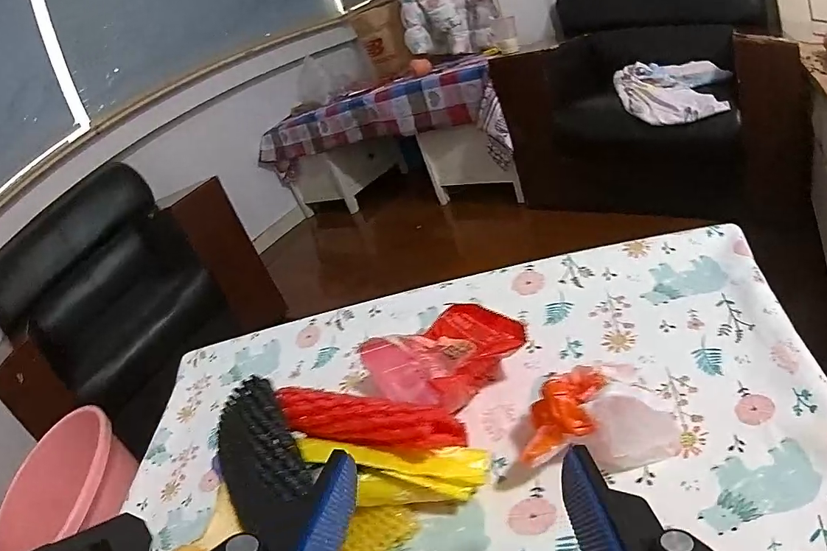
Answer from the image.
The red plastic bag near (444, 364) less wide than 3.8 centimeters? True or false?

False.

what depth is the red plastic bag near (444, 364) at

Roughly 10.6 inches.

